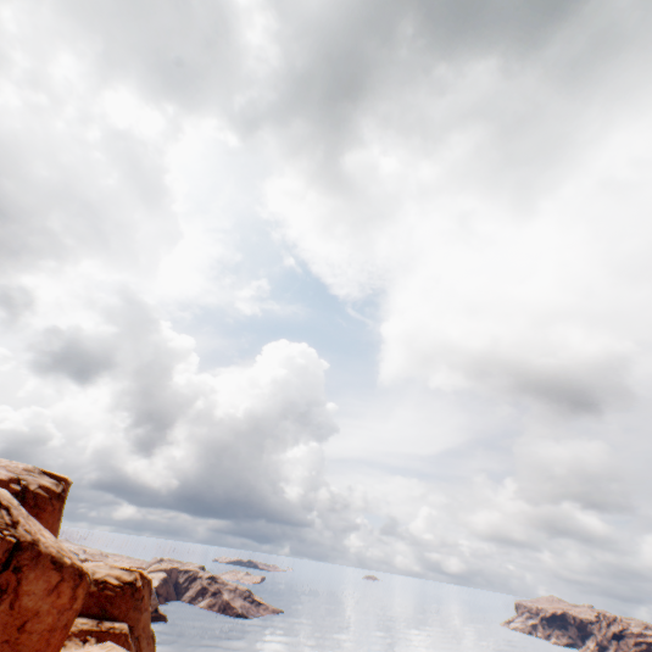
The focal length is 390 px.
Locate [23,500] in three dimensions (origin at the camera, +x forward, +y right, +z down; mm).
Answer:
(31116, -25142, 14598)

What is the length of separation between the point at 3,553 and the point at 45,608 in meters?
5.78

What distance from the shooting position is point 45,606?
997 inches

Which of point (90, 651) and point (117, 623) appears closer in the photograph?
point (90, 651)

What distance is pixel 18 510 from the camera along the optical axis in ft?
89.6

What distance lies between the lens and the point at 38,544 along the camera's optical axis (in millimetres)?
26008

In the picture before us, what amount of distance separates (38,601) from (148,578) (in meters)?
29.8

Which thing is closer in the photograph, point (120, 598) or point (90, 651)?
point (90, 651)

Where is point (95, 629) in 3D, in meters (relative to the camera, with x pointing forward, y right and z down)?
(37.81, -23.43, 30.90)

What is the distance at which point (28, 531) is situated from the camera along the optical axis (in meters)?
25.9

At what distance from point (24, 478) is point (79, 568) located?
10.2 meters

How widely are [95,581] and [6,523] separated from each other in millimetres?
23922

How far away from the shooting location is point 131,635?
4123 centimetres

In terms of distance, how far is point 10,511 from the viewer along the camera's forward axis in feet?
84.4

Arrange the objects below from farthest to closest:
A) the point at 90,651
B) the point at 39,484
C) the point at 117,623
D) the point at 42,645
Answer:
1. the point at 117,623
2. the point at 39,484
3. the point at 90,651
4. the point at 42,645

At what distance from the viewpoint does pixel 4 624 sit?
75.2 ft

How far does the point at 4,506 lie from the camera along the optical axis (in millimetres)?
25540

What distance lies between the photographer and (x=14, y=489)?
30.7 meters

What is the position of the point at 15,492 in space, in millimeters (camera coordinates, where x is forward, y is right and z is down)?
(30602, -25424, 13762)

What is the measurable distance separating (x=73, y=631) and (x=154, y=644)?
16287 mm

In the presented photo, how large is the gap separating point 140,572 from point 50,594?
26.9m

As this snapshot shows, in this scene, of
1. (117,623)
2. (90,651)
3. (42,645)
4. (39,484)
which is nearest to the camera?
(42,645)
